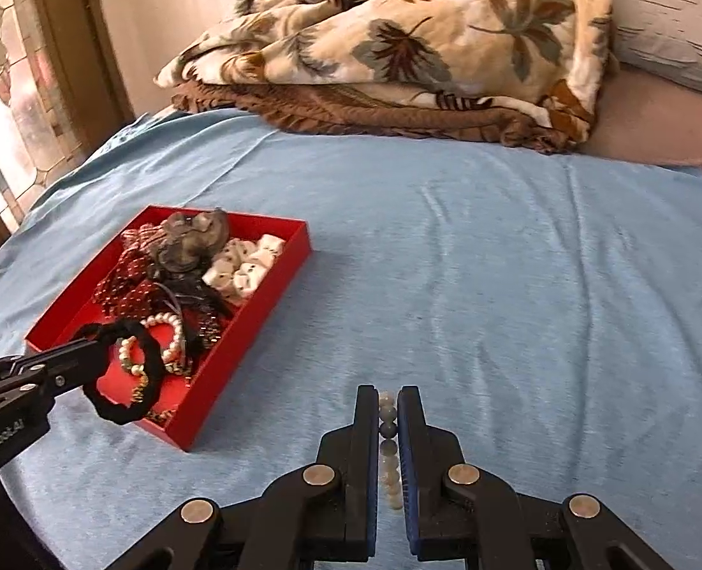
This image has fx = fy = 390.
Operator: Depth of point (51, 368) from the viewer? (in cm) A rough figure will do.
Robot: Roughly 14 cm.
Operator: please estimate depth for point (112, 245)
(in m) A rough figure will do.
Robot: It's 0.40 m away.
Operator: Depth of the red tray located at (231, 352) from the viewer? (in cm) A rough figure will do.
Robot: 29 cm.
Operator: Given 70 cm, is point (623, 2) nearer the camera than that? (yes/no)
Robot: yes
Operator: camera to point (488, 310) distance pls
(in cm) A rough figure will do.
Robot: Around 31 cm.
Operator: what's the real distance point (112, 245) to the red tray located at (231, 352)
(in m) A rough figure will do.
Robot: Looks like 0.24 m.
